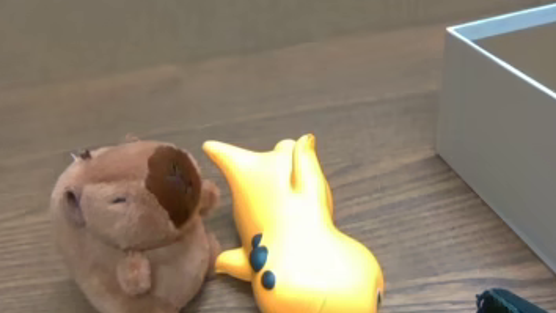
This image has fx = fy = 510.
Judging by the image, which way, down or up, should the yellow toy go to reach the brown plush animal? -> up
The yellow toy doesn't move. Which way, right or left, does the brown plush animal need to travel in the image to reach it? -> right
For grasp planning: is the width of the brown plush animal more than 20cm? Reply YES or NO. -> NO
